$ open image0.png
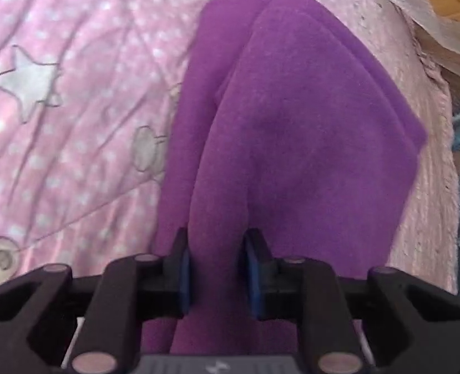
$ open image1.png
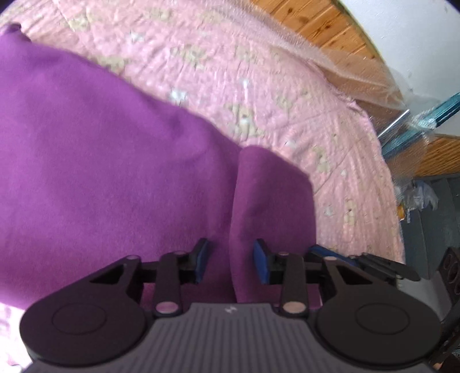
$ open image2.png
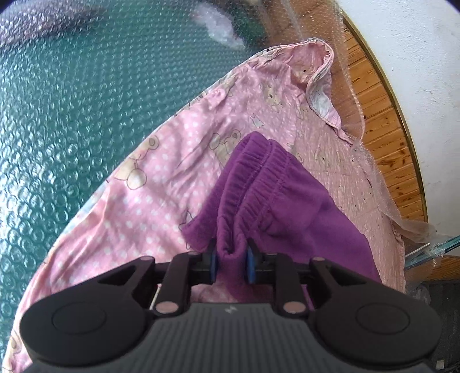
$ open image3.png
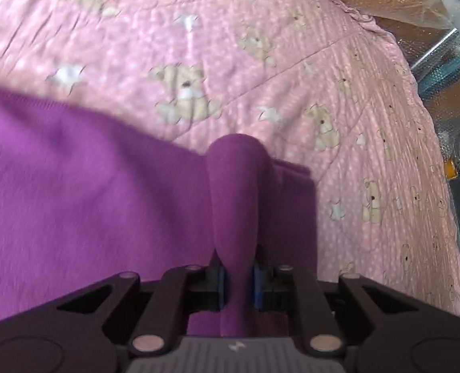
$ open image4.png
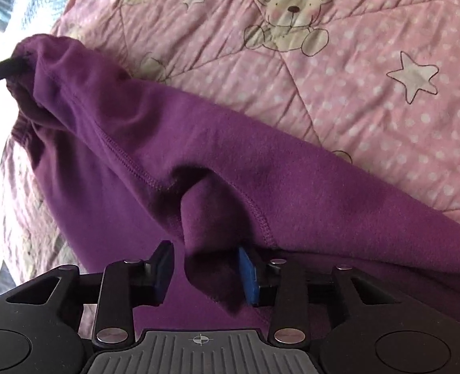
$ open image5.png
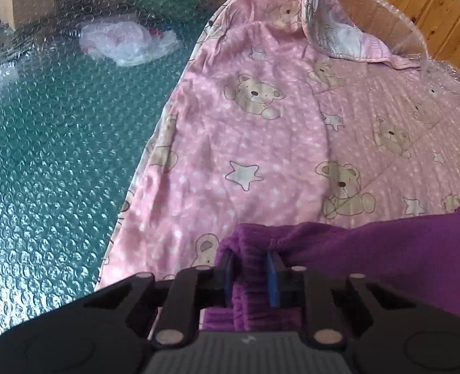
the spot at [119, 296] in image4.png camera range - 6.9cm.
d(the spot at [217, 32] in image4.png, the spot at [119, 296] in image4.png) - 21.5cm.
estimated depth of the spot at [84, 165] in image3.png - 14.5cm.
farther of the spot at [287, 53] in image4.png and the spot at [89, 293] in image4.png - The spot at [287, 53] in image4.png.
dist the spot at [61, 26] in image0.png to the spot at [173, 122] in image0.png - 6.7cm.
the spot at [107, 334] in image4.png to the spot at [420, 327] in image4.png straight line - 7.2cm.
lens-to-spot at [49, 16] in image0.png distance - 14.0cm.
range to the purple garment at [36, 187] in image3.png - 12.7cm.
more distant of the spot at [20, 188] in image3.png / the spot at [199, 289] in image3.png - The spot at [20, 188] in image3.png.
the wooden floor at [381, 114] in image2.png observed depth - 50.4cm.
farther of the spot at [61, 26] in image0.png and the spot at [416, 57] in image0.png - The spot at [416, 57] in image0.png.
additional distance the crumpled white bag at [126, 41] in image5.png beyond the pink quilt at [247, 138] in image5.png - 4.3cm.
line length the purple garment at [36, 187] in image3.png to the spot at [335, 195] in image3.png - 25.6cm.
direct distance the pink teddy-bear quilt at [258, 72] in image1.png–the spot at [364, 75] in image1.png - 39.6cm.
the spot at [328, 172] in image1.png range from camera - 34.1cm.
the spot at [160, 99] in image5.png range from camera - 24.1cm.
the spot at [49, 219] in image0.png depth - 13.8cm.
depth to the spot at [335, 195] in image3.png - 28.5cm.
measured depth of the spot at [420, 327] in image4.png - 5.5cm.
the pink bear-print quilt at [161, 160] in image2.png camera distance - 16.3cm.
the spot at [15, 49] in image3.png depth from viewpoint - 14.0cm.
